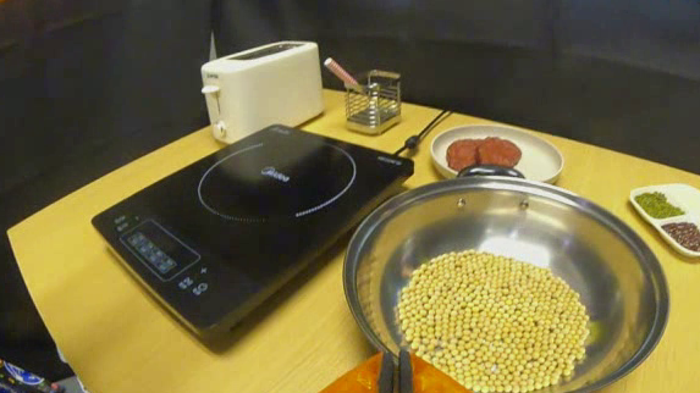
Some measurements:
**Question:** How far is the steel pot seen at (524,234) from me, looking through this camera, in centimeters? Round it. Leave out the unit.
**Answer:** 38

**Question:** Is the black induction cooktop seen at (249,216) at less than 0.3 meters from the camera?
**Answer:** No

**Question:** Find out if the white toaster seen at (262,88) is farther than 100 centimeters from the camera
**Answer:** No

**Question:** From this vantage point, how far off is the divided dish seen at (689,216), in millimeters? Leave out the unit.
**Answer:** 393

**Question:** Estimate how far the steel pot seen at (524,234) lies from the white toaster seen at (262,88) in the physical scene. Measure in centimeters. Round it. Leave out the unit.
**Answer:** 47

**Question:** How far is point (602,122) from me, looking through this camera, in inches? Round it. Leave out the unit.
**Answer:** 25

